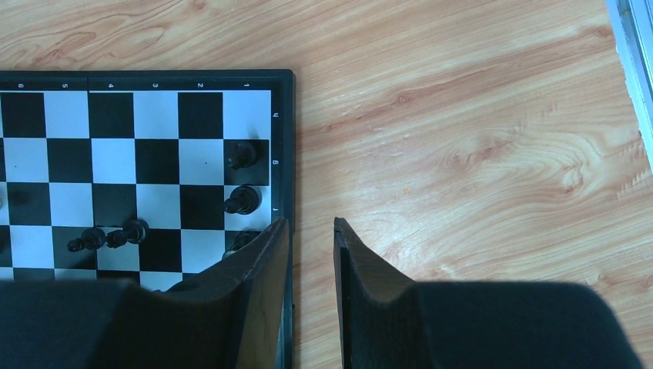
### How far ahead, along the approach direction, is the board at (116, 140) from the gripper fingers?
89mm

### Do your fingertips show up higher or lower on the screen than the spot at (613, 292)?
Higher

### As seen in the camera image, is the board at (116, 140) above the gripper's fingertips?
Yep

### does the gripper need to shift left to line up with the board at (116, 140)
Yep

